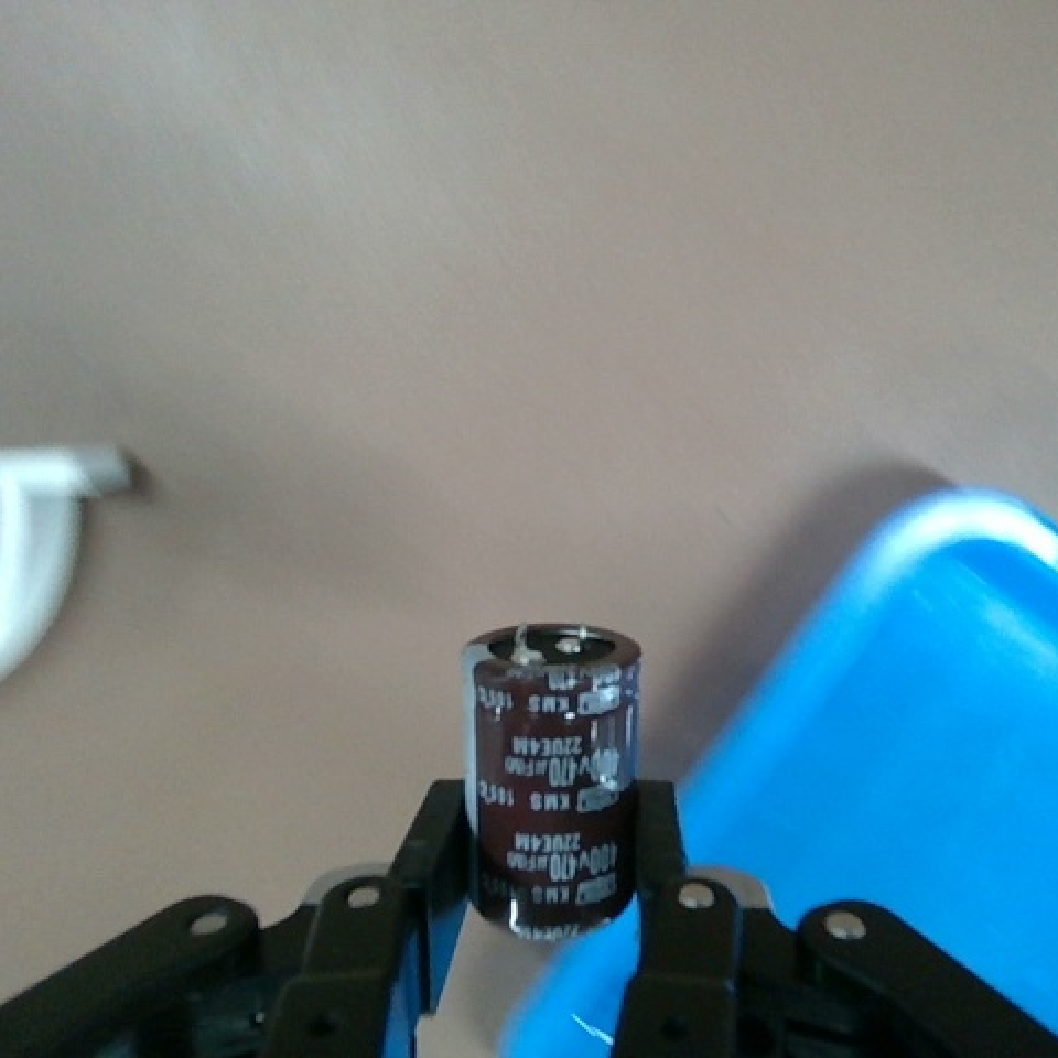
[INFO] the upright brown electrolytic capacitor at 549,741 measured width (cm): 2.8
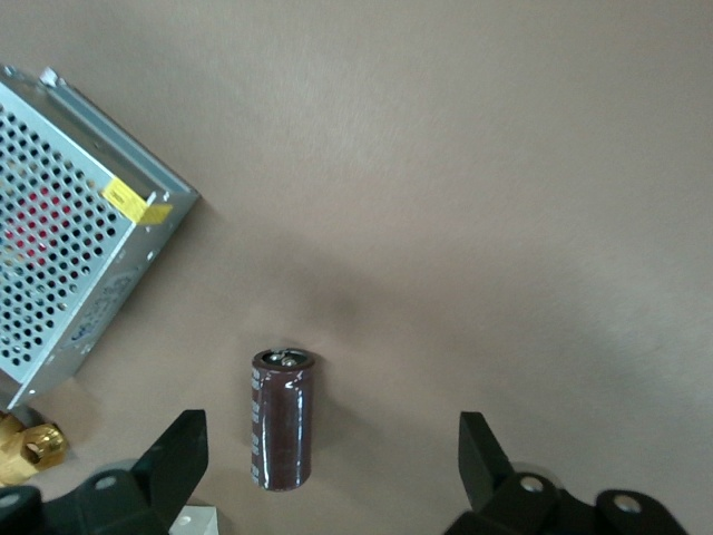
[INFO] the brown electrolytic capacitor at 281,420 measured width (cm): 2.8
